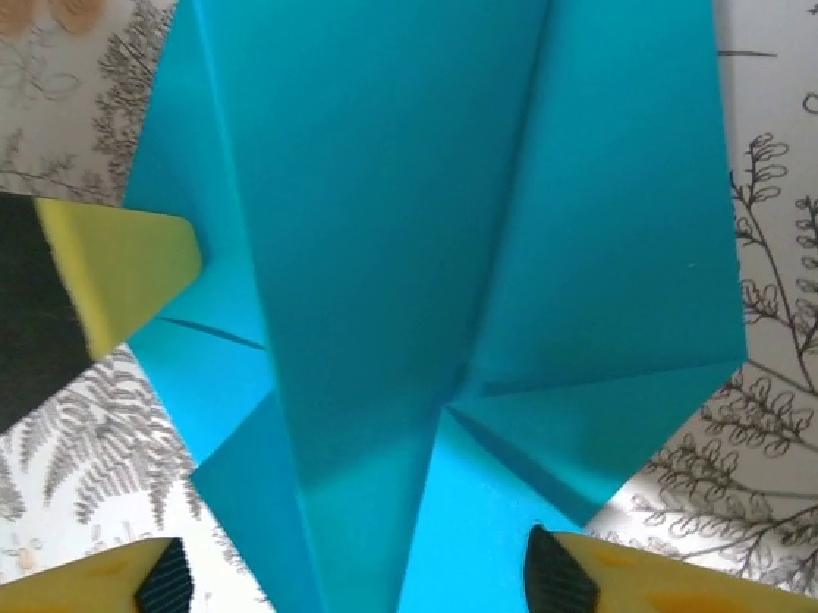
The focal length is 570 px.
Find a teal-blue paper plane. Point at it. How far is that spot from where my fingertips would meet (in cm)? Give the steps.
Where the fingertips would meet: pixel (360, 560), depth ~ 9.3 cm
Teal-blue paper plane: pixel (461, 305), depth ~ 11.1 cm
Ahead = object depth - fingertip depth = 11.1 - 9.3 = 1.8 cm
Right of the fingertips ~ 2.0 cm
Down from the fingertips ~ -4.3 cm
Straight-line distance = sqrt(ahead**2 + right**2 + down**2) = sqrt(1.8**2 + 2.0**2 + (-4.3)**2) = 5.1 cm
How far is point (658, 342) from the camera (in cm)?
10.3
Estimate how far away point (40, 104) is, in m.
0.198
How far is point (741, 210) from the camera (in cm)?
9.8
